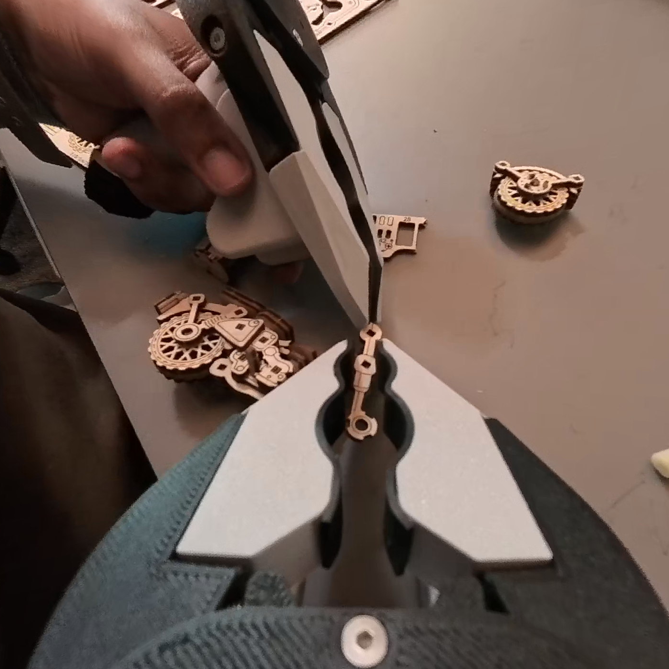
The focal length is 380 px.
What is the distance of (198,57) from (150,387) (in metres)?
0.139

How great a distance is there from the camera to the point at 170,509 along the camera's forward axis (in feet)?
0.233

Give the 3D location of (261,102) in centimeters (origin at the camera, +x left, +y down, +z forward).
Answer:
(2.2, -7.2, 13.3)

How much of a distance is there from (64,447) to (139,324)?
0.215ft

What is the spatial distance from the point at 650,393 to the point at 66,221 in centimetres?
31.6

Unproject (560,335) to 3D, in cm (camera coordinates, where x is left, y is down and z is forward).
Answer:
(-10.6, 0.1, 17.1)

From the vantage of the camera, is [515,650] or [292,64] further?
[292,64]

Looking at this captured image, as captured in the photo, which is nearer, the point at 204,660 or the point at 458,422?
the point at 204,660

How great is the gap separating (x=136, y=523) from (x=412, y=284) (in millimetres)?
158

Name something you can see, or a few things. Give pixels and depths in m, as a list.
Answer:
- flat cut-out offcut (397, 233): 0.211 m
- wooden wheel assembly (536, 191): 0.189 m
- grey table (578, 339): 0.169 m
- partly built wooden model (221, 349): 0.159 m
- thin wooden link rod (361, 376): 0.132 m

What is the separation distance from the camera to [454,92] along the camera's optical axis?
0.262 metres

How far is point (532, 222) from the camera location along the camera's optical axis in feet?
0.625

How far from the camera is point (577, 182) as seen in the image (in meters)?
0.190

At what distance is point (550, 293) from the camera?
18.3 cm

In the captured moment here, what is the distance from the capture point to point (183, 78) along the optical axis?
14.8 cm

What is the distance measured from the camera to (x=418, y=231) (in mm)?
211

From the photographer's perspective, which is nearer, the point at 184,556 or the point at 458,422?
the point at 184,556

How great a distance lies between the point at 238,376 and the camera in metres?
0.151
